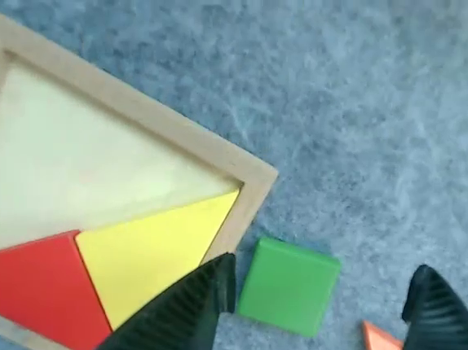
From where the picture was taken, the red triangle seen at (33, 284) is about 6 inches away.
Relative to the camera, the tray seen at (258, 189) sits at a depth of 6 inches.
